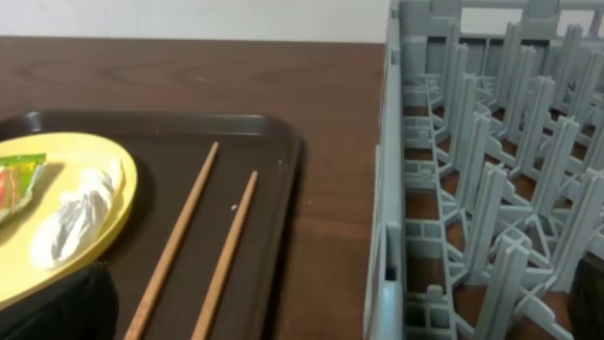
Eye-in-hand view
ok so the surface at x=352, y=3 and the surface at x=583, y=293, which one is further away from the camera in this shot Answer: surface at x=352, y=3
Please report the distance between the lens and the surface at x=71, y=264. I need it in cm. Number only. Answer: 29.6
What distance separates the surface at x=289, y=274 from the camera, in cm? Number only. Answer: 30.7
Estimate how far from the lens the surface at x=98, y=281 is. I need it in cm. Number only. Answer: 9.5
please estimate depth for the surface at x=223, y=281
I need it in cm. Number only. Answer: 30.0
